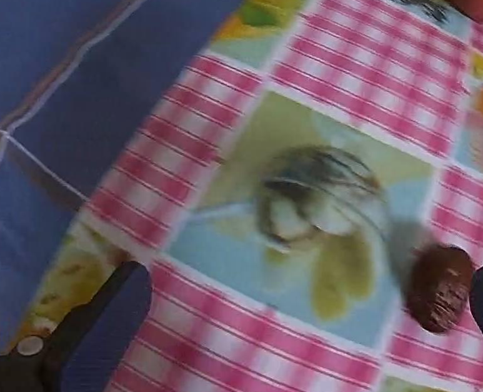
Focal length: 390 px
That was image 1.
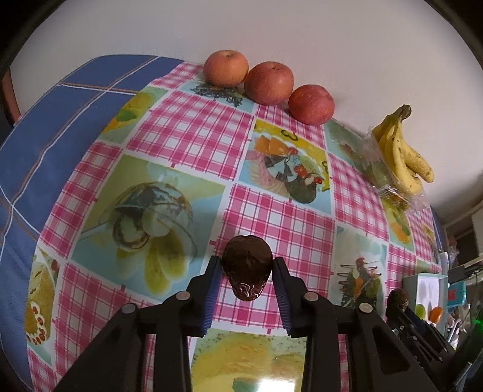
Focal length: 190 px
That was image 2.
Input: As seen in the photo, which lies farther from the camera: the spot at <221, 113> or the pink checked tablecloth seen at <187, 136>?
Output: The spot at <221, 113>.
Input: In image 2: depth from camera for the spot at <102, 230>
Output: Approximately 122 mm.
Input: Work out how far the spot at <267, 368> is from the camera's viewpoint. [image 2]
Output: Approximately 117 mm.
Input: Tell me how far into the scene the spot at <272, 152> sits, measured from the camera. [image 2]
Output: Approximately 208 mm.
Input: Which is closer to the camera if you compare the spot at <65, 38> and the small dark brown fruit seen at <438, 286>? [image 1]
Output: The small dark brown fruit seen at <438, 286>.
